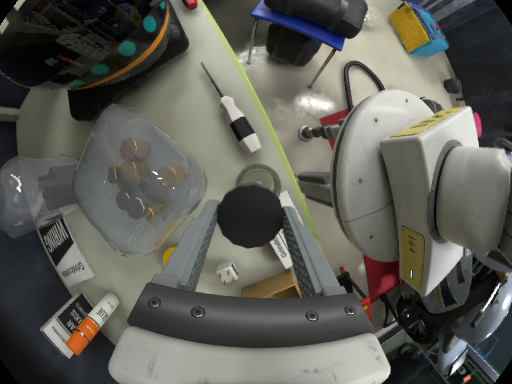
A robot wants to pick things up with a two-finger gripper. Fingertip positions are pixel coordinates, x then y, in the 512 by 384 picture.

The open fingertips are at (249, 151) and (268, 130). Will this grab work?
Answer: No

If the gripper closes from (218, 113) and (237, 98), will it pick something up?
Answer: Yes

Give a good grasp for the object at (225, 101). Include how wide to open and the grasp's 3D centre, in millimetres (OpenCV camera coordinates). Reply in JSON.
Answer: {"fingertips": [[214, 111], [239, 97]], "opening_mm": 43, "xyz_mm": [-45, -135, 259]}

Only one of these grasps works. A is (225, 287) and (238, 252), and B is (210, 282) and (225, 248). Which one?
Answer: A

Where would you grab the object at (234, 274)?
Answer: [[215, 274], [241, 265]]

